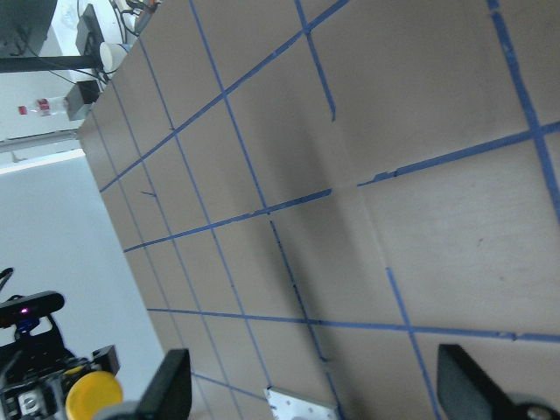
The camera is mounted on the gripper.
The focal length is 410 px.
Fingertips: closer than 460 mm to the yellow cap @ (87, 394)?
Yes
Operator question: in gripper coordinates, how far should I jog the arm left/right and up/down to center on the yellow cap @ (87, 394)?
165 mm left and 101 mm down
